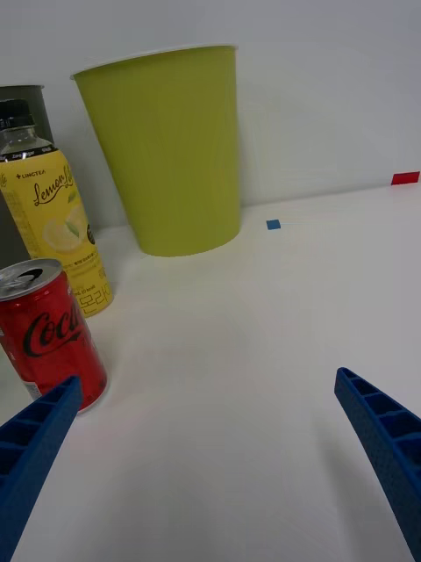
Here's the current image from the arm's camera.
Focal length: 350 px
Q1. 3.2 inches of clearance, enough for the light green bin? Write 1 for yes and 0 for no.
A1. 0

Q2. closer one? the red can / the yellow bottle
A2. red can

